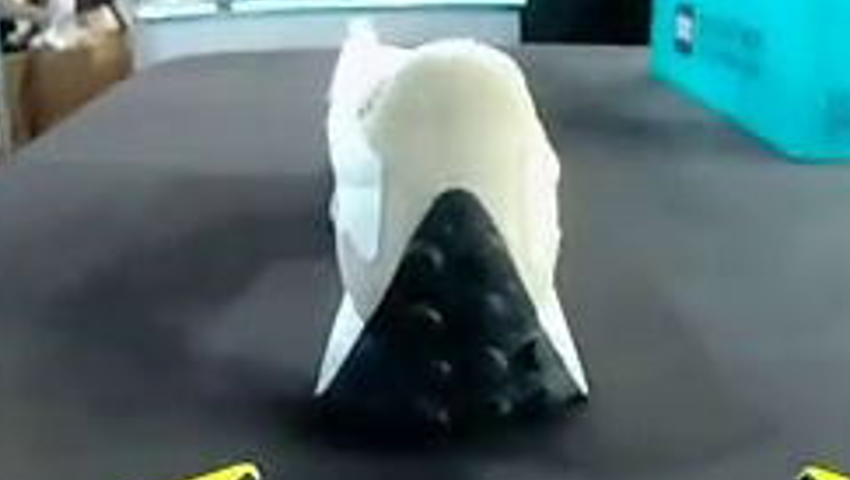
<question>Which way should the camera pan to push the teal shoebox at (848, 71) further from the centre of the view, left or right?
Options: right | left</question>
<answer>left</answer>
<question>Which arrow key, right or left, moves a cursor on this image from the teal shoebox toward the shoe?
Options: right | left</question>
<answer>left</answer>
